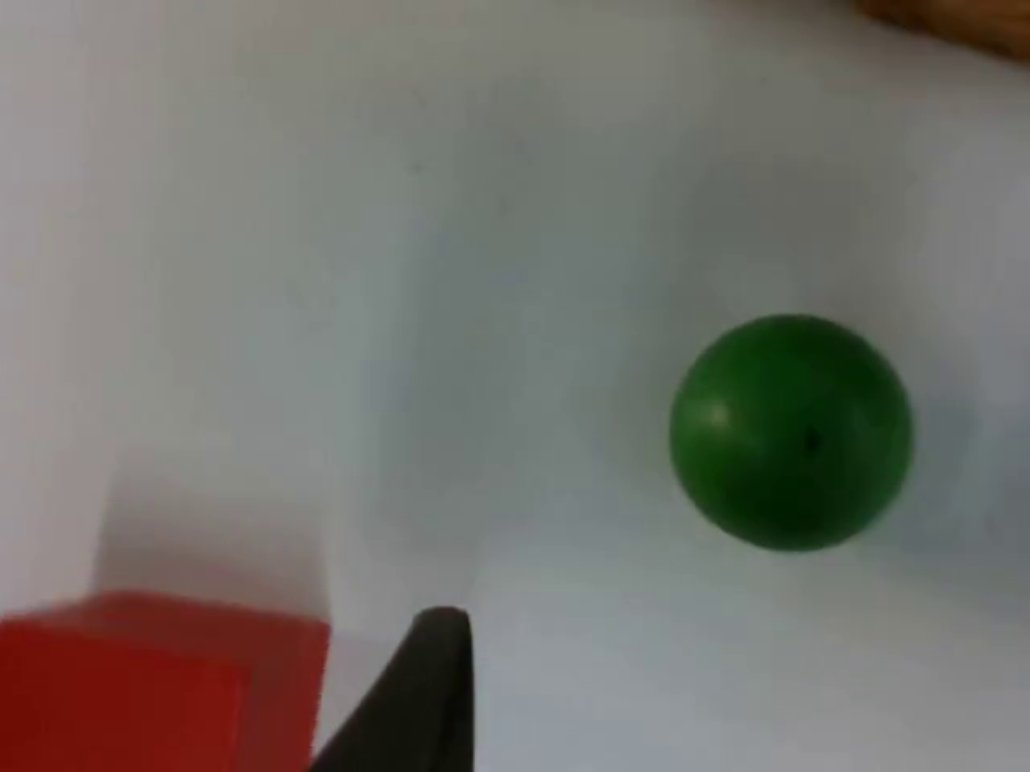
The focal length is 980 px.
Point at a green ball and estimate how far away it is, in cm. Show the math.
Position in the image: (792, 433)
Opposite edges: (670, 433), (911, 433)
Apparent size = 911 − 670 = 241 px
True size ≈ 4.4 cm
Distance = focal length × true size ÷ apparent size = 980 × 4.4 ÷ 241 = 17.9 cm
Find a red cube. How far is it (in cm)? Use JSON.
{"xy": [161, 684], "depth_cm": 17.2}
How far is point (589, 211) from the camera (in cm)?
22.1
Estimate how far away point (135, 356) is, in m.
0.227
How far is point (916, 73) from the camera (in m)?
0.217
